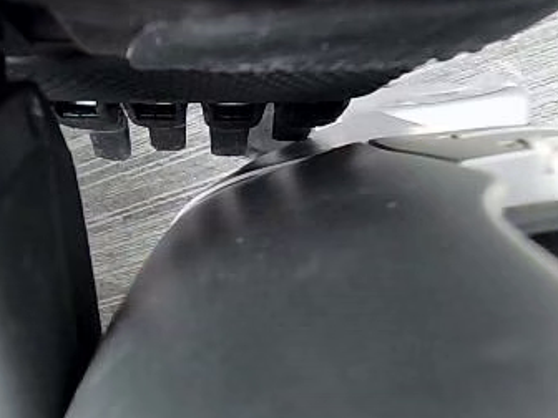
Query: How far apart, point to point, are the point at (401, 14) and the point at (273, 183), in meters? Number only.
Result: 0.059
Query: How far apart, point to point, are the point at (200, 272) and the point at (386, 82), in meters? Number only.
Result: 0.046
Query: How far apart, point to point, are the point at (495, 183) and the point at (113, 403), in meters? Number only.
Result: 0.078
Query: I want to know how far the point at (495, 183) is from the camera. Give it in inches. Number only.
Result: 4.0
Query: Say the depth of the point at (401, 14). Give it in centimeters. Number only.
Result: 5.7
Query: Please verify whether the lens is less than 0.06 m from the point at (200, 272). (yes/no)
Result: No
